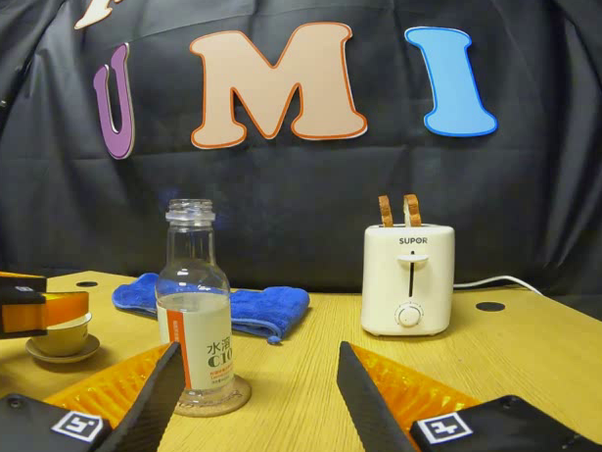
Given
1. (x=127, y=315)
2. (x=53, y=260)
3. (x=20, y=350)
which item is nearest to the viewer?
(x=20, y=350)

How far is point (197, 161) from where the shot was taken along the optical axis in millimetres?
678

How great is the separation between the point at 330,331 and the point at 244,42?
0.73 meters

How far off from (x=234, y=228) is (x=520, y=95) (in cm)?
78.7

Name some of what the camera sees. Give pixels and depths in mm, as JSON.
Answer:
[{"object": "coaster", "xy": [213, 403], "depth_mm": 243}, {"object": "teacup", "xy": [65, 336], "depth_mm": 248}]

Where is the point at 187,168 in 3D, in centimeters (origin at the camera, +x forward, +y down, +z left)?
(68.2, -15.4, 26.5)

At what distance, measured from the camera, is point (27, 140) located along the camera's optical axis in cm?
70.7

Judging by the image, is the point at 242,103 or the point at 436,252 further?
the point at 242,103

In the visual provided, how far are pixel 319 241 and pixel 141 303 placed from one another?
384 mm

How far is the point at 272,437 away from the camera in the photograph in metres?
0.20

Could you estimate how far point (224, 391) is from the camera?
0.25 metres

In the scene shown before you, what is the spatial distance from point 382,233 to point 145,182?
57.9 cm

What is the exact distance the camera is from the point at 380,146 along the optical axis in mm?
622

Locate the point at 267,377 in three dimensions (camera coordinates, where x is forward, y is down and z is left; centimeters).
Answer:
(31.3, 19.6, 3.3)

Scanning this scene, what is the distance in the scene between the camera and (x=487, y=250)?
0.61 metres

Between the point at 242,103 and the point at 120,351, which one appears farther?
the point at 242,103

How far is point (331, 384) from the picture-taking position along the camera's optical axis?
29.8 centimetres

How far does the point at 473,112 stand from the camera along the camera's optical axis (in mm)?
584
